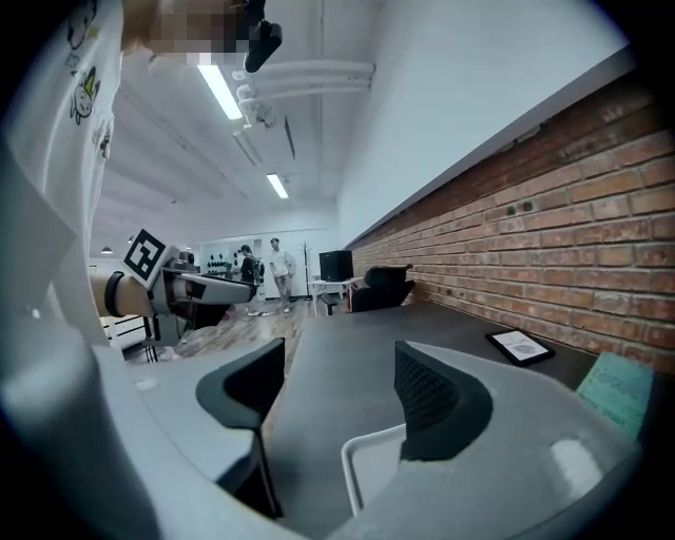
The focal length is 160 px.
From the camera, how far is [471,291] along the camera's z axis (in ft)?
2.00

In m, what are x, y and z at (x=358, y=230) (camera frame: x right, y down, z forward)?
(0.286, -0.506, 2.228)

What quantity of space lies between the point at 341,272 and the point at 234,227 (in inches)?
153.48

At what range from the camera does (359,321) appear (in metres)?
0.77

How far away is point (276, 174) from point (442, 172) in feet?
9.94

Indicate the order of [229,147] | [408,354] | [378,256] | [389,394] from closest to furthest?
[408,354] < [389,394] < [378,256] < [229,147]

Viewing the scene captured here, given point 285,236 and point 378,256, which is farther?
point 285,236

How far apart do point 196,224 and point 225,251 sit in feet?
4.36

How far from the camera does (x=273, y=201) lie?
14.181 ft

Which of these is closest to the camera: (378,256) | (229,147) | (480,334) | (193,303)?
(193,303)

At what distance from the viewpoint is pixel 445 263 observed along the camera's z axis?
31.00 inches

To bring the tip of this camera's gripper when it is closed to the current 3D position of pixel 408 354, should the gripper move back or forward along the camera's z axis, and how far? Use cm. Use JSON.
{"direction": "back", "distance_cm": 3.5}

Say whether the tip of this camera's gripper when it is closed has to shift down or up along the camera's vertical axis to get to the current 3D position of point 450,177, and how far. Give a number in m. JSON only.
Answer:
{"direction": "up", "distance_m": 0.464}

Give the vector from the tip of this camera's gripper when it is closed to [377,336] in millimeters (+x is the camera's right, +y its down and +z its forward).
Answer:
(160, 225, 478)

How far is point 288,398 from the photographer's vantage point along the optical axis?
30.2cm

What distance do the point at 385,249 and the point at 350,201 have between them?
1.30 meters

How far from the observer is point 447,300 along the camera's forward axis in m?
0.78

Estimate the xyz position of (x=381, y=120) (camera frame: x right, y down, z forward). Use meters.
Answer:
(0.352, -1.181, 1.007)

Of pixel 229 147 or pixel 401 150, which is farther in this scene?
pixel 229 147

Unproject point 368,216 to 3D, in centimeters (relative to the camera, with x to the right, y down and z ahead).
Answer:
(33.9, -54.6, 170.7)

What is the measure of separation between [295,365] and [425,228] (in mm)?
1022

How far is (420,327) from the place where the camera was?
0.60 metres

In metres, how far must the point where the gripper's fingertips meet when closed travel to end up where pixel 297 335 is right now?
2.39

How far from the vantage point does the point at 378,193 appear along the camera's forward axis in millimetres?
1345

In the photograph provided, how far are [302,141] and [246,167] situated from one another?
5.003ft

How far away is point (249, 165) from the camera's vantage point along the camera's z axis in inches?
109.87

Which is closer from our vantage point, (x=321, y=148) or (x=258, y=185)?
(x=321, y=148)
